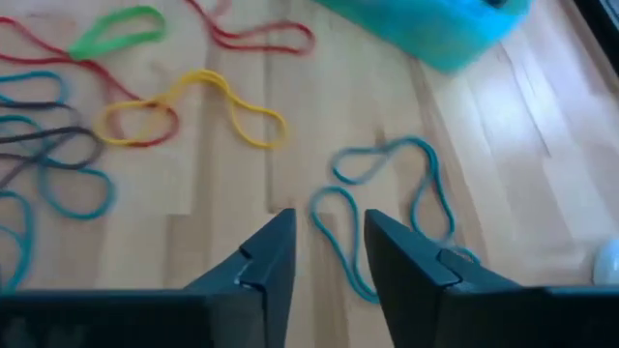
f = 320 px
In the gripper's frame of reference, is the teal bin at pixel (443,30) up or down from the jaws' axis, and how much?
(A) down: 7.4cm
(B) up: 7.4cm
B
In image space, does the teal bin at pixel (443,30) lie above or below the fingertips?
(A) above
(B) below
A
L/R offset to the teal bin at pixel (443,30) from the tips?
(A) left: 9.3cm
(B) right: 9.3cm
B
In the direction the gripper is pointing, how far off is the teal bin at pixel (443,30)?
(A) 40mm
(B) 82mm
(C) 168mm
C
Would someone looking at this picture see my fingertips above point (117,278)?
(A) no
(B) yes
B
